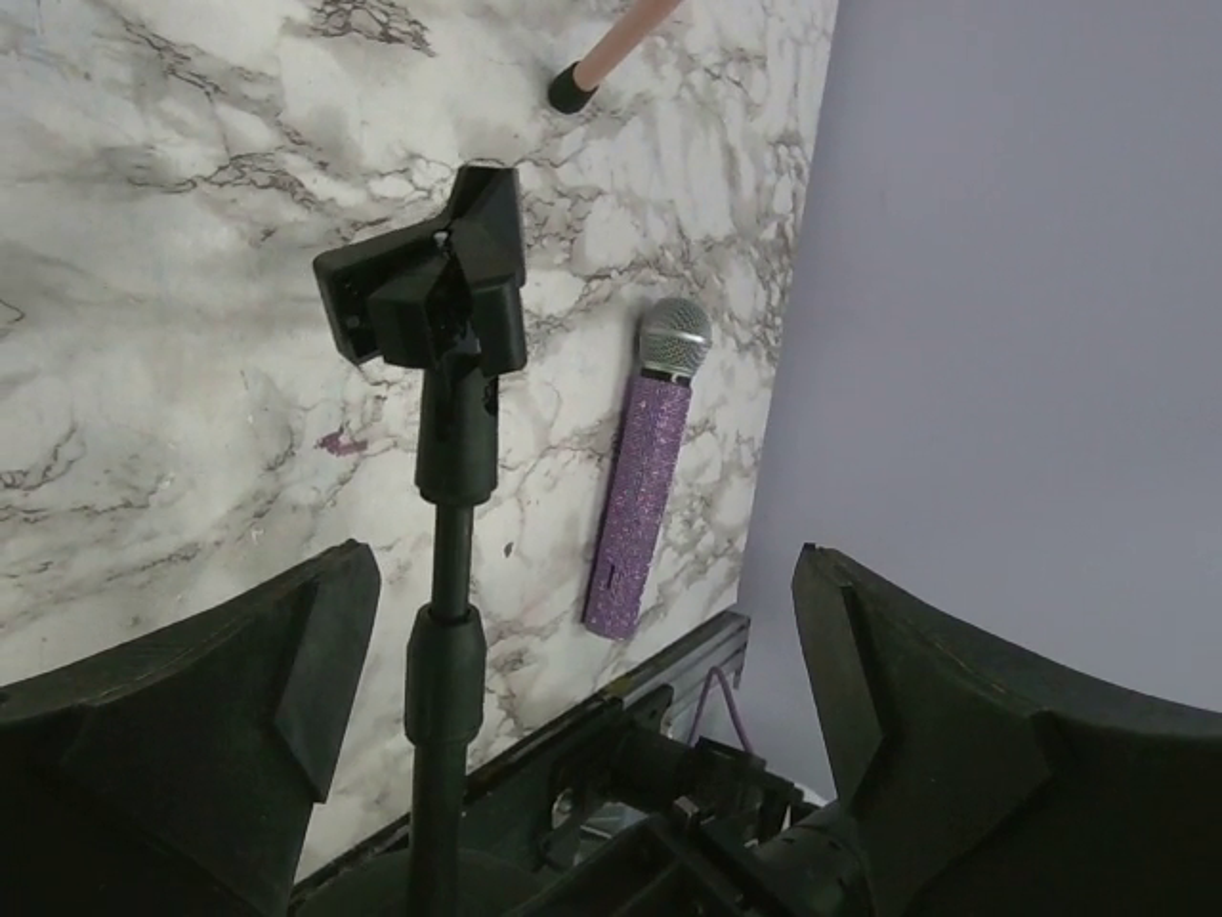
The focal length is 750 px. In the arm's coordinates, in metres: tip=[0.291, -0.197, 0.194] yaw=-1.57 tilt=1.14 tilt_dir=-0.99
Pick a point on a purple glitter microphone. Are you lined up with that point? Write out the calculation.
Purple glitter microphone: pixel (676, 329)
Spot straight below the gripper: (93, 434)
Gap right in the picture ≈ 0.341 m
Gap up in the picture ≈ -0.016 m (measured in the arm's xy plane; from this camera angle, the point appears above the landing spot)
Picture right, in the arm's axes = (cos(yaw), sin(yaw)) = (cos(-1.57), sin(-1.57)) = (0.001, -1.000)
Picture up, in the arm's axes = (-sin(yaw), cos(yaw)) = (1.000, 0.001)
Move = gap right · picture right + gap up · picture up = 0.341 · (0.001, -1.000) + (-0.016) · (1.000, 0.001) = (-0.016, -0.341) m
New position = tip + move = (0.291, -0.197) + (-0.016, -0.341) = (0.275, -0.538) m
Distance to move = √((-0.016)² + (-0.341)²) = 0.341 m
Lined up (within 0.02 m)? 0.341 ≥ 0.02, so no
